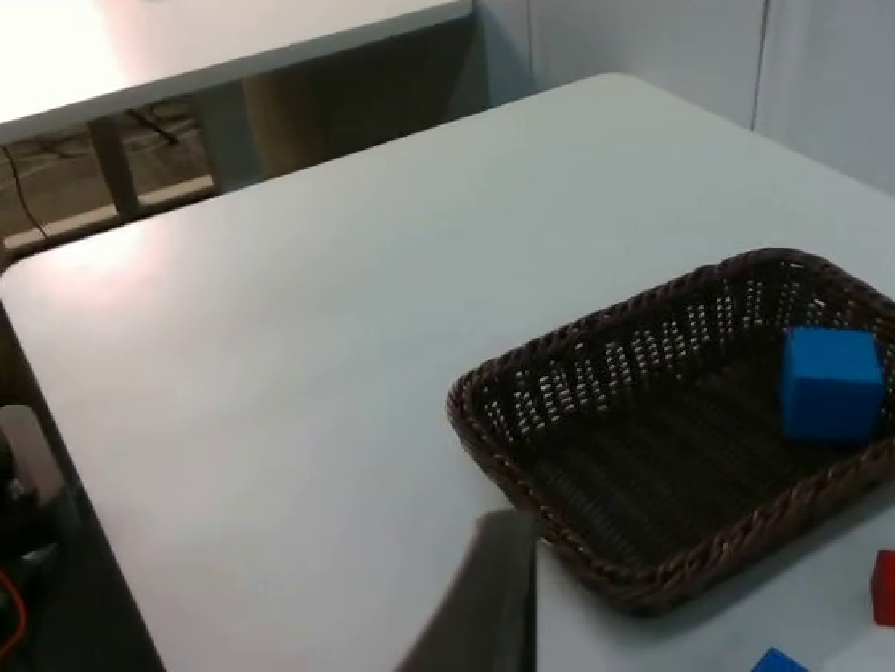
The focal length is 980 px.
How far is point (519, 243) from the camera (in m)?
0.83
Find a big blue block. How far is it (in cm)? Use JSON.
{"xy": [833, 386], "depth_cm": 57.8}
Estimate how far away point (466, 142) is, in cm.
99.3
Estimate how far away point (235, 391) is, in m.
0.69
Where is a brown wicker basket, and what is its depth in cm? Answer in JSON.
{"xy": [627, 426], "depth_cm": 63.1}
